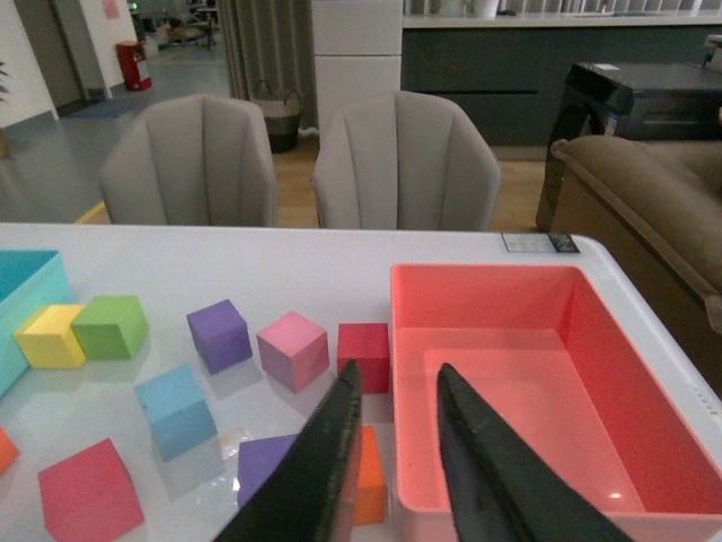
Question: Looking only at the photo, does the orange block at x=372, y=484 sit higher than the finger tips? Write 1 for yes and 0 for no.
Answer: 0.

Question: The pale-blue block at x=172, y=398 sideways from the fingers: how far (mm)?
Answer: That's 204 millimetres left.

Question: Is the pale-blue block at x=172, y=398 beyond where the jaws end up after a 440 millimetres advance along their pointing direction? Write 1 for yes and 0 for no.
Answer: 0

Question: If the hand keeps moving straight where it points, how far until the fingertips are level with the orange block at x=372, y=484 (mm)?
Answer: 166 millimetres forward.

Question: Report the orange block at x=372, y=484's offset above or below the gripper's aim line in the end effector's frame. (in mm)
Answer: A correction of 276 millimetres down.

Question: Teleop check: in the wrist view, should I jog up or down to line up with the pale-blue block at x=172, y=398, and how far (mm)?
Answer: Moving 269 millimetres down aligns it.

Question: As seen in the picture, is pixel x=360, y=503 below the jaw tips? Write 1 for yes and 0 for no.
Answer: 1.

